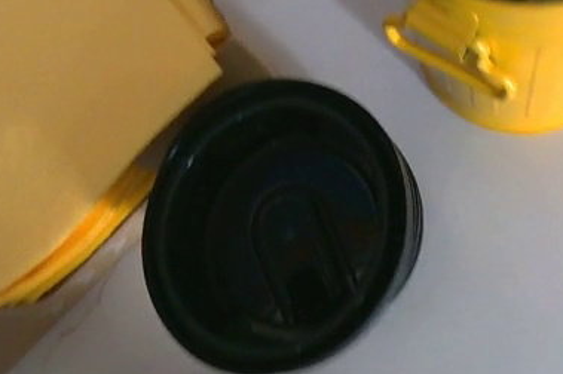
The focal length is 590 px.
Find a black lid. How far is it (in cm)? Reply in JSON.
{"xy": [281, 226], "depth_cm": 19.0}
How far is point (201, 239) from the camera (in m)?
0.197
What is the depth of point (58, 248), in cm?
22.8
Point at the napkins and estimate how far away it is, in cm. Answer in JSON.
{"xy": [14, 73], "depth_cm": 23.6}
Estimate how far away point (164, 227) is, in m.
0.188
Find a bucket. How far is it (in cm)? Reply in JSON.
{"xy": [548, 45], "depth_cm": 15.2}
